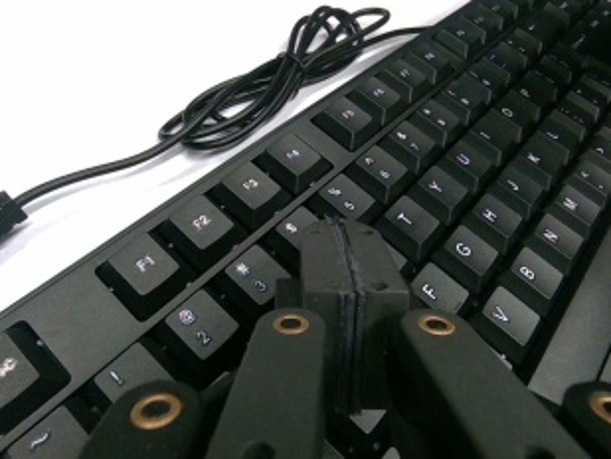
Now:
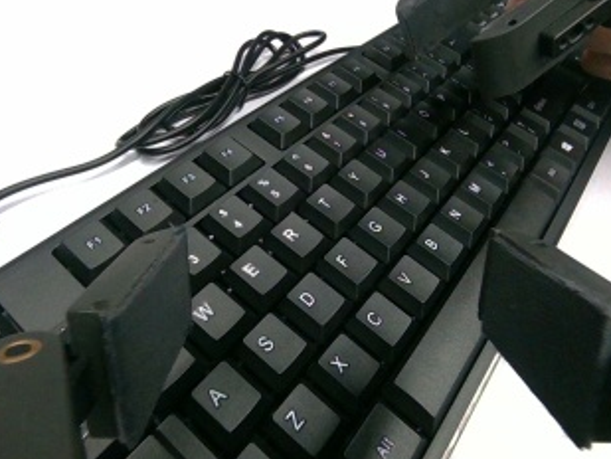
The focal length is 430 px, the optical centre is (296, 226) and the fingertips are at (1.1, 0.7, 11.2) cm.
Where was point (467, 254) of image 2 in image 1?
[568, 284]
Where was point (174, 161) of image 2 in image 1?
[231, 161]
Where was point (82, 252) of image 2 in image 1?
[131, 274]
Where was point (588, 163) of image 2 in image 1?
out of view
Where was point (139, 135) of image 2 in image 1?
[186, 127]
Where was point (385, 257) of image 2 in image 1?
[476, 286]
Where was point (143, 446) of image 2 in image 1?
out of view
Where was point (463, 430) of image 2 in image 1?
out of view
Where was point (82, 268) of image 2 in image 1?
[131, 293]
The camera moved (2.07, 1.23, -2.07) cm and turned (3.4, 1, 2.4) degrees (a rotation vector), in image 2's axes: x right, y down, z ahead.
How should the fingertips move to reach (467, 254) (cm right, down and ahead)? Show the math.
Same point in image 1: (568, 284)
Lens distortion: small
With the camera's turn undone = (568, 284) rotated by (-3.4, -1, -2.4) degrees = (563, 298)
Shift in x = 563 - 467 = 96 px
Pixels from centre = 563 - 296 = 267 px
Depth = (focal length · move right - pixels from centre · move ahead) / shift = (430 · 2.07 - 267 · (-2.07)) / 96 = (890.1 - (-552.69)) / 96 = 1442.79 / 96 = 15.0 cm
Right of the camera = (x - centre x) · depth / focal length = (467 - 296) · 15.0 / 430 = 6.0 cm
Down from the camera = (y - centre y) · depth / focal length = (254 - 226) · 15.0 / 430 = 1.0 cm
From the fingertips = (right, down, depth) - fingertips = (6.0, 1.0, 15.0) - (1.1, 0.7, 11.2) = (4.9, 0.3, 3.8) cm
Is that point where the fingertips would close? no
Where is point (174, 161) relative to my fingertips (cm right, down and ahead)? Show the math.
Same point in image 1: (231, 161)
Lens distortion: small
With the camera's turn undone = (231, 161) rotated by (-3.4, -1, -2.4) degrees = (222, 190)
Shift in x = 222 - 174 = 48 px
Pixels from centre = 222 - 296 = -74 px
Depth = (focal length · move right - pixels from centre · move ahead) / shift = (430 · 2.07 - (-74) · (-2.07)) / 48 = (890.1 - 153.18) / 48 = 736.92 / 48 = 15.4 cm
Right of the camera = (x - centre x) · depth / focal length = (174 - 296) · 15.4 / 430 = -4.4 cm
Down from the camera = (y - centre y) · depth / focal length = (161 - 226) · 15.4 / 430 = -2.3 cm
From the fingertips = (right, down, depth) - fingertips = (-4.4, -2.3, 15.4) - (1.1, 0.7, 11.2) = (-5.5, -3.0, 4.2) cm
Is that point where the fingertips would close? no
